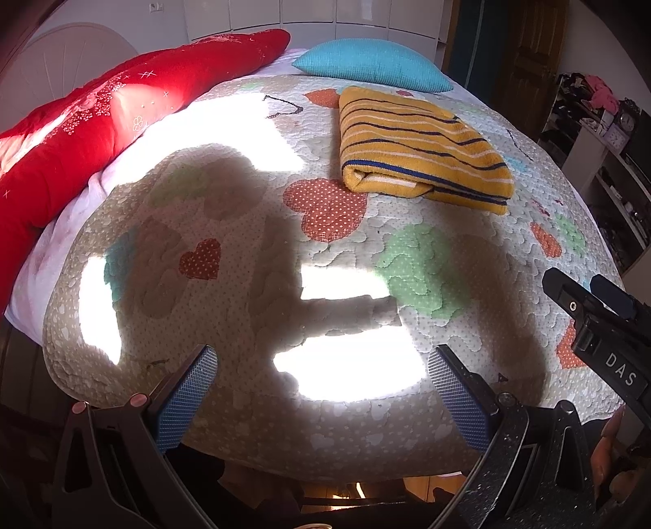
Taking depth into account, what's the distance between the point at (x=490, y=375) and the point at (x=374, y=473)? Report lengths in cm. Digits only.
11.5

Next: the point at (x=490, y=375) or the point at (x=498, y=206), which is closer to the camera?
point at (x=490, y=375)

what is distance of the point at (x=346, y=242) to the camera
Report lengths in cm. Digits only.
21.2

Next: the point at (x=263, y=208) or the point at (x=391, y=310), which is closer to the camera?
point at (x=391, y=310)

